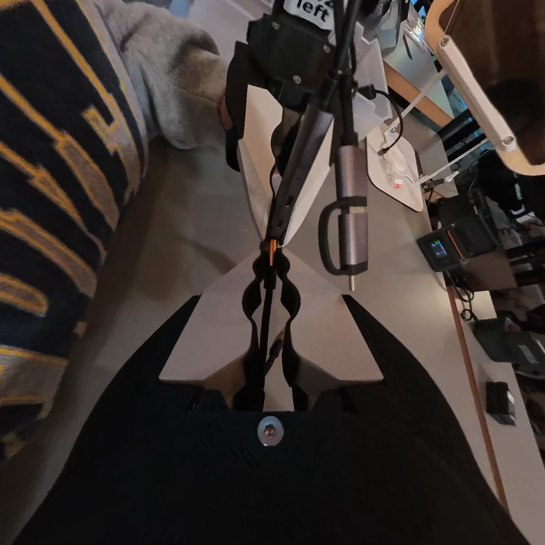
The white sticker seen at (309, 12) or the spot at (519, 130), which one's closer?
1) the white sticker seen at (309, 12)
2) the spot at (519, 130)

1

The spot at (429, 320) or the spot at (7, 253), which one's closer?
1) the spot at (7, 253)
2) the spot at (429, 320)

1

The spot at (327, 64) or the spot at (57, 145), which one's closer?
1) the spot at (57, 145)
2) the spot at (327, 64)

1

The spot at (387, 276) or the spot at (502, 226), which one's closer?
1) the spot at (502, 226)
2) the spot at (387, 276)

2

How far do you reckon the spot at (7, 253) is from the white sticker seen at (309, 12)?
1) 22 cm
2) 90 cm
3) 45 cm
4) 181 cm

1

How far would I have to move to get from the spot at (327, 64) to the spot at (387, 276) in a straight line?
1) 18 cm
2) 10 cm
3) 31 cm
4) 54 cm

3

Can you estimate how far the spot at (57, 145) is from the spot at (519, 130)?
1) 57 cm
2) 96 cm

1

